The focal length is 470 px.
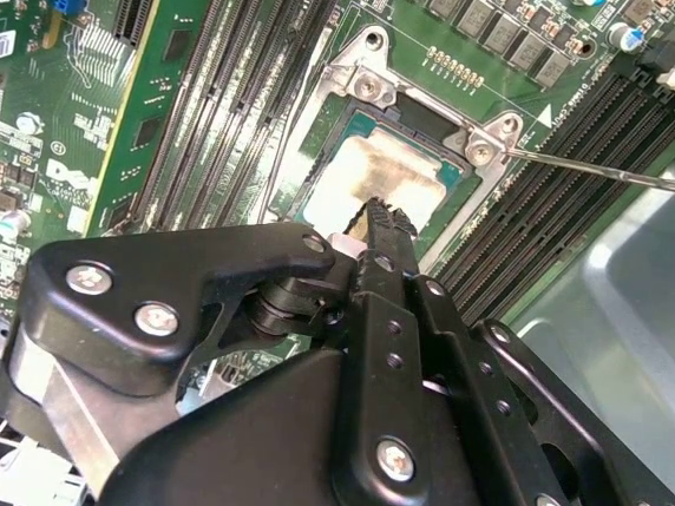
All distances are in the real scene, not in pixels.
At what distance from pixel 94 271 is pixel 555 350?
0.575 feet

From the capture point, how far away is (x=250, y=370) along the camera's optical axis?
0.235 meters

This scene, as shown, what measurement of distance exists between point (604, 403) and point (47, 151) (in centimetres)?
21.9

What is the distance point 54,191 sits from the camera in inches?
7.18

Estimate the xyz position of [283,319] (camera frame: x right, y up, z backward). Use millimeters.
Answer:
(-12, -15, -108)

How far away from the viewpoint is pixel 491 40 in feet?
0.483

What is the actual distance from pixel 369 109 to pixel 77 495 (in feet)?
0.779

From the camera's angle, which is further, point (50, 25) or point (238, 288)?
point (50, 25)

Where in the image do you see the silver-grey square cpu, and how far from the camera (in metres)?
(380, 173), 0.168 metres

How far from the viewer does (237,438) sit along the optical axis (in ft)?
0.200

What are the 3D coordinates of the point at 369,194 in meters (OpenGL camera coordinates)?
(0.012, 0.022, -0.172)

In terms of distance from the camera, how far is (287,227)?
0.115 meters

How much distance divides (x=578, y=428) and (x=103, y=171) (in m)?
0.142

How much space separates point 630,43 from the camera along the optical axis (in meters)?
0.141

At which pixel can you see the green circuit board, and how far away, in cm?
(184, 50), 14.2 cm

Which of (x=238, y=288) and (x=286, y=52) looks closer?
(x=238, y=288)

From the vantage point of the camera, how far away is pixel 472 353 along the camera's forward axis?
0.096 m

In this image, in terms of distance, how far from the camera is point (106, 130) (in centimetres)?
16.9

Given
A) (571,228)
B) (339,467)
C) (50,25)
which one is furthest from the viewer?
(571,228)
